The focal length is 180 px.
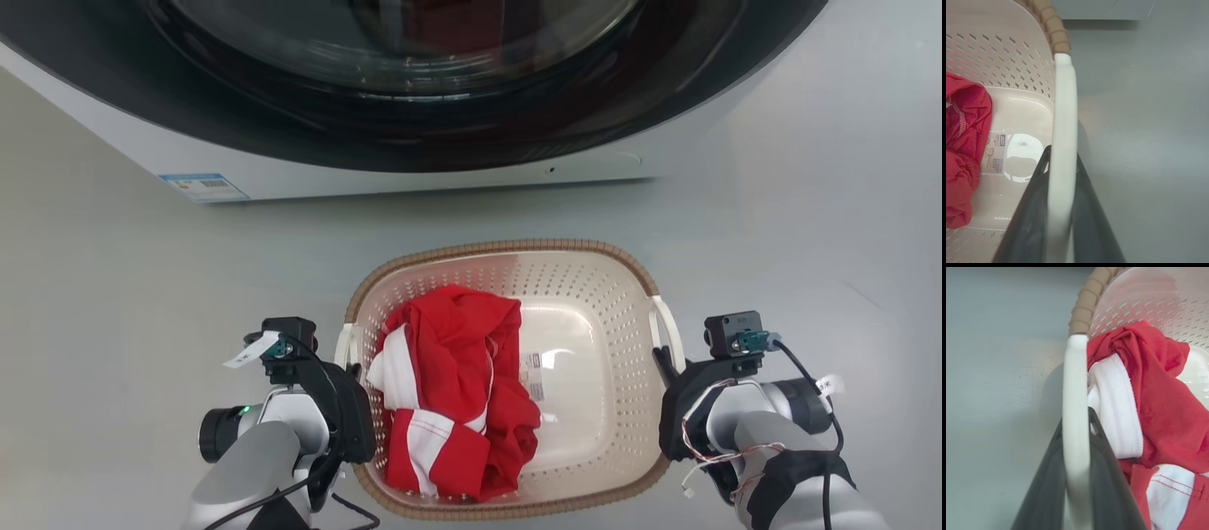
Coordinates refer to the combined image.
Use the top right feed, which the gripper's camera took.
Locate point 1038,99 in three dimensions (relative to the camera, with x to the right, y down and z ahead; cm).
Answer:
(-4.8, -3.9, 21.9)

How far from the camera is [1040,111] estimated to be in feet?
0.719

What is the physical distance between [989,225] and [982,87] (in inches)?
6.15

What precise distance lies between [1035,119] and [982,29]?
101 millimetres

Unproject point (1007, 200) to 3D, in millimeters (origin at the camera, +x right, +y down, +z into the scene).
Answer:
(-83, 80, 200)

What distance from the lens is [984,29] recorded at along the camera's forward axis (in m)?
0.154

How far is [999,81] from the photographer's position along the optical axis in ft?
0.682

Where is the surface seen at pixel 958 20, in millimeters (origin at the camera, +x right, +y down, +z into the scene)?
(-99, -93, 149)

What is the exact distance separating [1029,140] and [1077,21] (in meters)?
0.161

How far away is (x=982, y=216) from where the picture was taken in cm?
19.4

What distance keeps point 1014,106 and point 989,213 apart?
13.0cm

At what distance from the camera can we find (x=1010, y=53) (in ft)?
0.565

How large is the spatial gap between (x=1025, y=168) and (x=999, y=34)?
0.137 m

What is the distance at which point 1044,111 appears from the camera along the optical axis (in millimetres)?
219

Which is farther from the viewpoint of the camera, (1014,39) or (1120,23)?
(1120,23)

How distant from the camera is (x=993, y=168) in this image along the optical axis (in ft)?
0.672

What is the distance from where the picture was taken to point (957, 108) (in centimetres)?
18.9

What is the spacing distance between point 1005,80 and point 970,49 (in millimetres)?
44

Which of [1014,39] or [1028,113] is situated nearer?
[1014,39]

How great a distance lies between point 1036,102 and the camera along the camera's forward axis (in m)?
0.221
